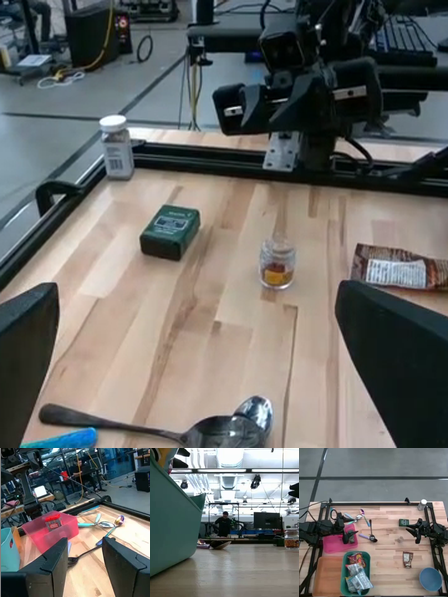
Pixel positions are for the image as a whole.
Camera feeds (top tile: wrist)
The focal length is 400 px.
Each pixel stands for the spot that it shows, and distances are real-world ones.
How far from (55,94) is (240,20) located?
3.207 metres

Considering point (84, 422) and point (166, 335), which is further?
point (166, 335)

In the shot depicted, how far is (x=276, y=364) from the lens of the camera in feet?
1.344

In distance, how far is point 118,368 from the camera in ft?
1.301

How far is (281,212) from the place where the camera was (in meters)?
0.628

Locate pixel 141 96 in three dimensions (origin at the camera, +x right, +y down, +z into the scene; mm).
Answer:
(-765, -1173, 3641)

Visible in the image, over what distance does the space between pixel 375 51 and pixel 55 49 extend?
4607 mm

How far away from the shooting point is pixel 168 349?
42.0 cm

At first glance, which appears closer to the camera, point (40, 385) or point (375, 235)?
point (40, 385)

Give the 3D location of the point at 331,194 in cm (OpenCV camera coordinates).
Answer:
(16.7, -4.6, 67.2)

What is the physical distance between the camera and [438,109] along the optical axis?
312.4 cm

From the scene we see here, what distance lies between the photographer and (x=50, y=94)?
3.762 metres

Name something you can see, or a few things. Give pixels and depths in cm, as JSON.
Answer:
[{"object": "white bottle", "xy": [117, 147], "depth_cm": 67.4}, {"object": "snack packet", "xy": [411, 269], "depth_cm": 51.0}, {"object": "small jar", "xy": [279, 263], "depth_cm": 47.6}, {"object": "green box", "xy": [168, 233], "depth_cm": 53.3}]

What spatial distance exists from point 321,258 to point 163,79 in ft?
12.869

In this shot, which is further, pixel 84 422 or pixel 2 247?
pixel 2 247

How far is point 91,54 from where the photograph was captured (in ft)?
14.466

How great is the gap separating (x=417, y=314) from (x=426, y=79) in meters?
1.074

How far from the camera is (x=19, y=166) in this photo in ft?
8.468
